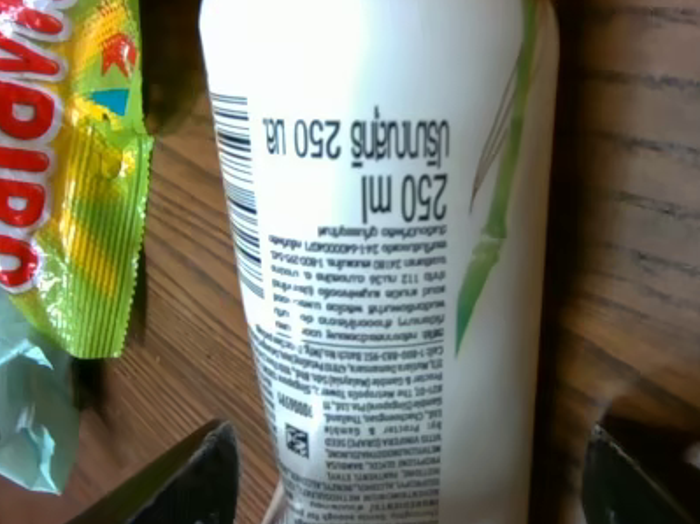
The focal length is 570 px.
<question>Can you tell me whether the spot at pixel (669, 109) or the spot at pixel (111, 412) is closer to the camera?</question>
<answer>the spot at pixel (669, 109)</answer>
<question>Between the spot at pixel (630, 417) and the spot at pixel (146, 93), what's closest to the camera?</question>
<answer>the spot at pixel (630, 417)</answer>
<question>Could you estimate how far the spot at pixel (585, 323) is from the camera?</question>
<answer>0.092 m</answer>
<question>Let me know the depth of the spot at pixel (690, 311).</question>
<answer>0.080 m</answer>
